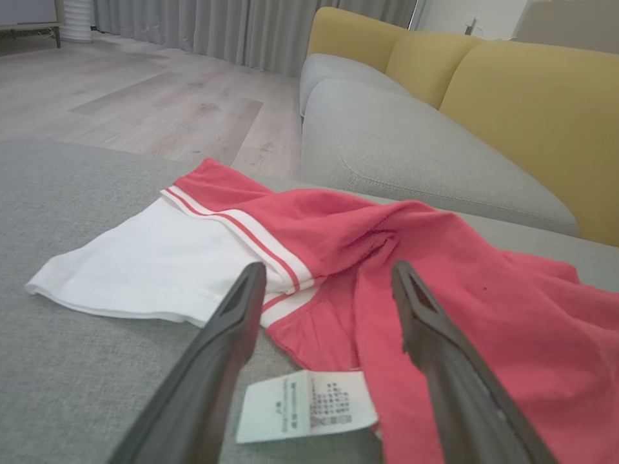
Is the grey seat cushion at [411, 154] out past 3 ft from the camera?
Answer: no
Tell me if the garment at [494, 309] is nearer to the camera than 0.8 ft.
Answer: yes
In this picture, how far from the camera is the point at [227, 18]? No need to be exact.
Answer: about 10 ft
Could you tell me how far apart the grey seat cushion at [411, 154] and the point at [505, 103] really are? No need to be exact.
Answer: about 2 ft
distance the garment at [494, 309] and the point at [503, 18]
No need to be exact.
Answer: about 7 ft
